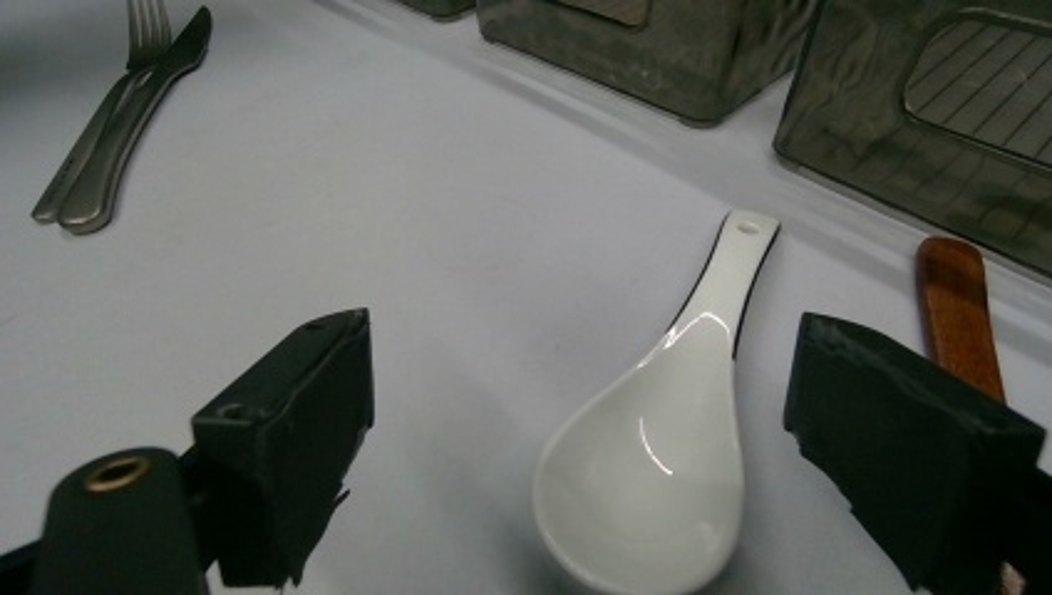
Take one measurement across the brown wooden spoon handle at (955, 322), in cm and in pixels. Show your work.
Actual size ≈ 1.7 cm
Edge pixels: (924, 327), (988, 317)
Apparent size = √((988 − 924)² + (327 − 317)²) = 65 px
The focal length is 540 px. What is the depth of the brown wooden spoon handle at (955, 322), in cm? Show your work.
Depth = focal length × actual size / apparent size = 540 × 1.7 / 65 = 14.1 cm
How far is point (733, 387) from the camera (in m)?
0.131
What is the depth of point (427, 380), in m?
0.153
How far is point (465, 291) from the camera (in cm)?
17.4
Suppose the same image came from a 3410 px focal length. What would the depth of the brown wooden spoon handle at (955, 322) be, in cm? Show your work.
Depth = focal length × actual size / apparent size = 3410 × 1.7 / 65 = 89.2 cm
